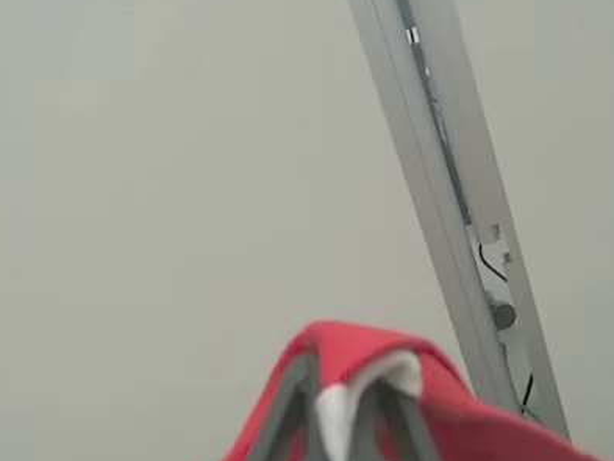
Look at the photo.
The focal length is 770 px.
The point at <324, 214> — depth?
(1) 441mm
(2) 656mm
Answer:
2
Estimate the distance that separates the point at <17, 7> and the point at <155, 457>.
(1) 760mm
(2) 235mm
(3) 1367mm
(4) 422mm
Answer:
4
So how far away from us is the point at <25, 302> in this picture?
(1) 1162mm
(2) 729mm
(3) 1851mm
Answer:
2
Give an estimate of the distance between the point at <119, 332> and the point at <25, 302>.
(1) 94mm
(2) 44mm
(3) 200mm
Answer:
1
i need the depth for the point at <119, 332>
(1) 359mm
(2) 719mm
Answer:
2
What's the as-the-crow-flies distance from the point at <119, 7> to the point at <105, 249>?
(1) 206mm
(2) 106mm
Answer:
1
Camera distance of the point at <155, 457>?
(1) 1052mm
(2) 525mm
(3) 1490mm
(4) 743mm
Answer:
4
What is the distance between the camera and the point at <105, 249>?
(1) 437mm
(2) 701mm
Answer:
2
